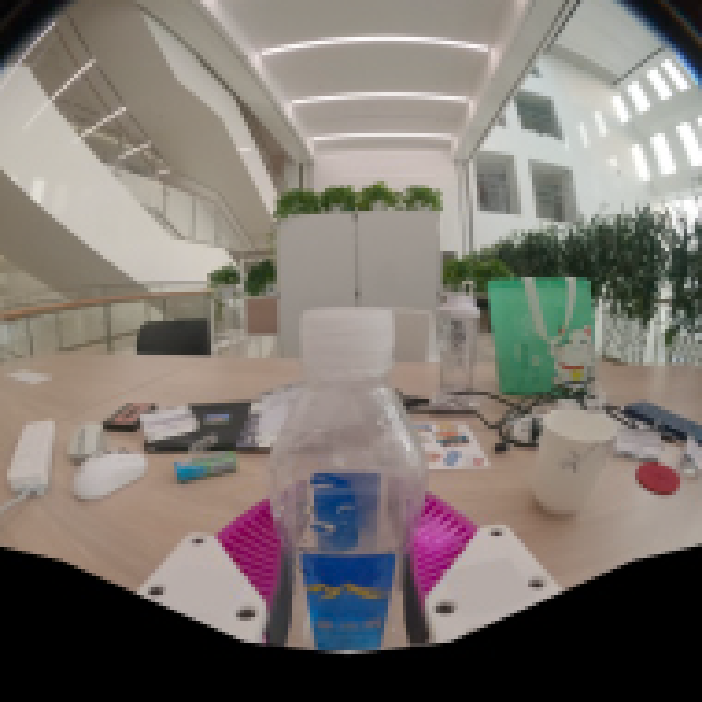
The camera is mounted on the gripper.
Input: Between the green bin located at (541, 330) and the pale tabletop located at (120, 511), which is nearer the lens?
Output: From the camera's viewpoint, the closer of the pale tabletop located at (120, 511) and the green bin located at (541, 330) is the pale tabletop.
Input: how about point (290, 290), is it farther than 600cm from the camera
Return a boolean.
Output: False
Input: Estimate the true distance between the green bin located at (541, 330) and the white paper cup located at (578, 456). In centimetres, please.
Output: Straight-line distance, the green bin located at (541, 330) to the white paper cup located at (578, 456): 43.9cm.
Input: What distance separates the white paper cup located at (578, 456) from the camera, in centimetres?
Output: The white paper cup located at (578, 456) appears at a camera distance of 23.3cm.
Input: I want to know how far the pale tabletop located at (120, 511) is from point (308, 171). In centimetres, please.
Output: Point (308, 171) lies at a distance from the pale tabletop located at (120, 511) of about 932.9cm.
Input: Is point (308, 171) nearer the camera than point (242, 456), or is it the reverse?
Output: Of point (308, 171) and point (242, 456), the shallower in depth is point (242, 456).
Input: Can you tell how far point (345, 264) is from the camera, in centimetres?
Output: Point (345, 264) has a depth from the camera of 296.7cm.
Input: please estimate depth for point (459, 371)
In centimetres, please.
Output: Point (459, 371) lies at roughly 63.9cm from the camera.
